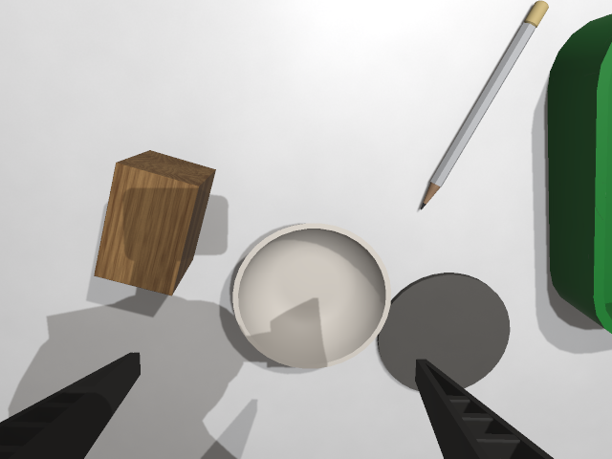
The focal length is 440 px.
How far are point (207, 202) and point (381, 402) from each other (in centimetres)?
17.8

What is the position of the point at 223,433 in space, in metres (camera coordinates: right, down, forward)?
(-0.057, 0.140, 0.304)

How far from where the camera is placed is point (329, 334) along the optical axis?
273mm

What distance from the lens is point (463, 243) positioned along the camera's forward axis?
272mm

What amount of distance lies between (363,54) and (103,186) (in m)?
0.163

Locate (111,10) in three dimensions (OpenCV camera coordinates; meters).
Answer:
(-0.100, -0.113, 0.228)

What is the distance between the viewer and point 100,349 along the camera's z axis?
282 millimetres

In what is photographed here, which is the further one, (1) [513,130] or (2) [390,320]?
(2) [390,320]

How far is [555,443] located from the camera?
1.044ft

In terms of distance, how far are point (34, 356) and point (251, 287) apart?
0.149 meters

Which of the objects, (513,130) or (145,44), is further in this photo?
(513,130)

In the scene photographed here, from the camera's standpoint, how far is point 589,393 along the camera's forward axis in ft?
1.009

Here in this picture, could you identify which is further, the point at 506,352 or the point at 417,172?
the point at 506,352

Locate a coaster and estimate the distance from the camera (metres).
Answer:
(445, 329), 0.284 metres

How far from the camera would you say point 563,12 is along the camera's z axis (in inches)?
9.37

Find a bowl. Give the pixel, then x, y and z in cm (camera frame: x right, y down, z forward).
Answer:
(312,295), at (0.4, 4.1, 27.3)

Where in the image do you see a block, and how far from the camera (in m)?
[153, 221], 0.206 m

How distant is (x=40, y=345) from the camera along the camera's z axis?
0.279 meters

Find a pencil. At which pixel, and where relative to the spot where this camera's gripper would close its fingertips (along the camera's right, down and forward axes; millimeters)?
(487, 98), offset (107, -111, 114)

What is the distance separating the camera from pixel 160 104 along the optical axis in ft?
0.794

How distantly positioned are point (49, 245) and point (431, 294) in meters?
0.233
